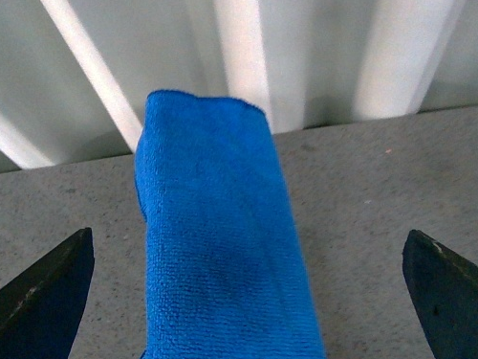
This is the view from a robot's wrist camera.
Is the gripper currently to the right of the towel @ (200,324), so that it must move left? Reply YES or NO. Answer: YES.
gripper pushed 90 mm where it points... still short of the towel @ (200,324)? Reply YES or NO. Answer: NO.
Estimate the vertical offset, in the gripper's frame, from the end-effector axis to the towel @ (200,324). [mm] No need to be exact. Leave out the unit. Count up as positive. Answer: -103
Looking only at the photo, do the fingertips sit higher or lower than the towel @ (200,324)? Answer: Higher.
